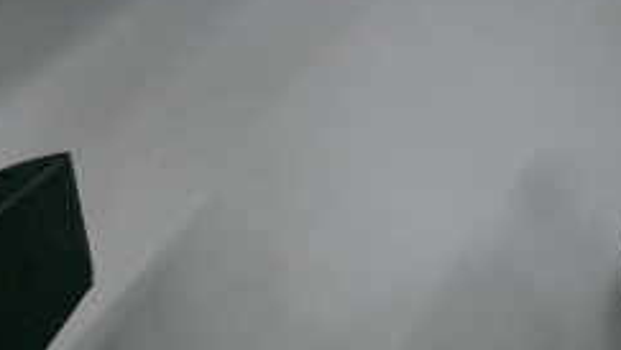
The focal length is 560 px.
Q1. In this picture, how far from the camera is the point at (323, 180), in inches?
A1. Estimated at 4.7 in.

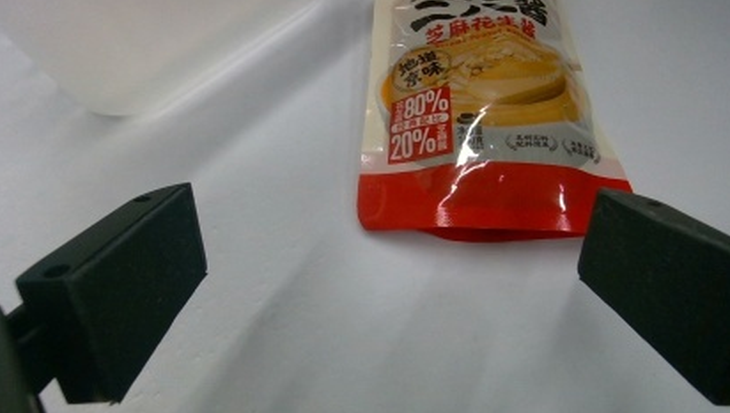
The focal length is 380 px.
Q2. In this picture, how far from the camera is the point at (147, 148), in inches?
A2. Estimated at 6.1 in.

